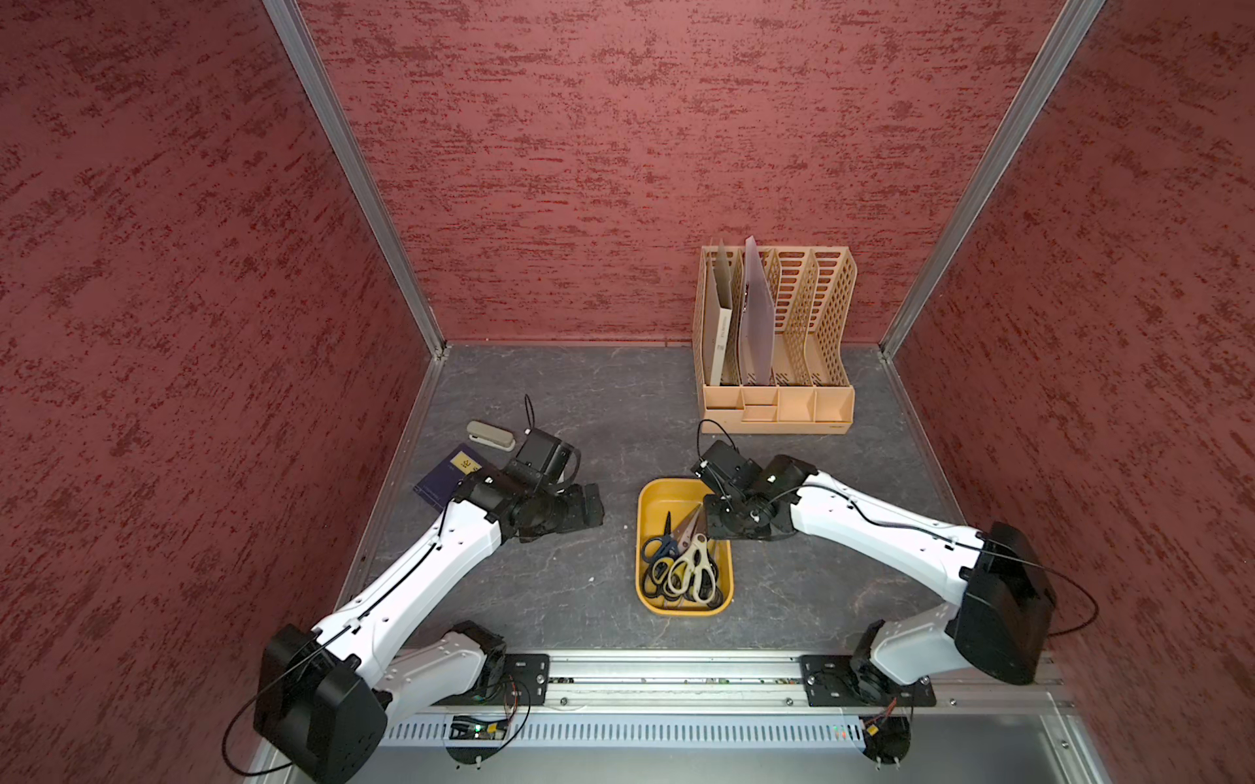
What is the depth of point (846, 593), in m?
0.85
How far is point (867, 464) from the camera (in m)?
1.01
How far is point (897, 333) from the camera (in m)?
1.22
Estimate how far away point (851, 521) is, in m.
0.51
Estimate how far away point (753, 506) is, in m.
0.57
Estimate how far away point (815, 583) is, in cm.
86.2
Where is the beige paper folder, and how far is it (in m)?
(718, 304), 0.877 m
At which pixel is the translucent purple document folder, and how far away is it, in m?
(757, 359), 1.191 m
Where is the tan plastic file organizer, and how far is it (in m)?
(776, 328), 1.237 m
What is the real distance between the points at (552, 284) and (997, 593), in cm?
98.8
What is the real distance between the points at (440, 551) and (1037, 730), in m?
0.93
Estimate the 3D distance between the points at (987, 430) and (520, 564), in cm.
93.8
